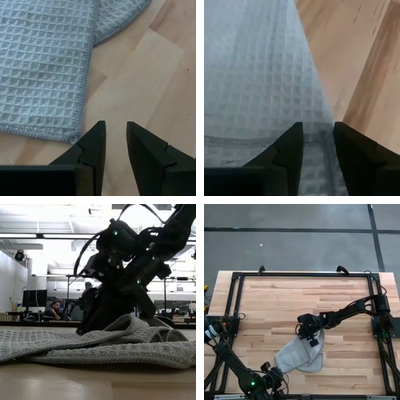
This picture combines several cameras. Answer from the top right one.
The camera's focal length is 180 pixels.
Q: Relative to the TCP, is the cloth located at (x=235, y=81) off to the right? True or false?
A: False.
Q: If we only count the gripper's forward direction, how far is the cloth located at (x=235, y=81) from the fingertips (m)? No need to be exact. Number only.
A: 0.02
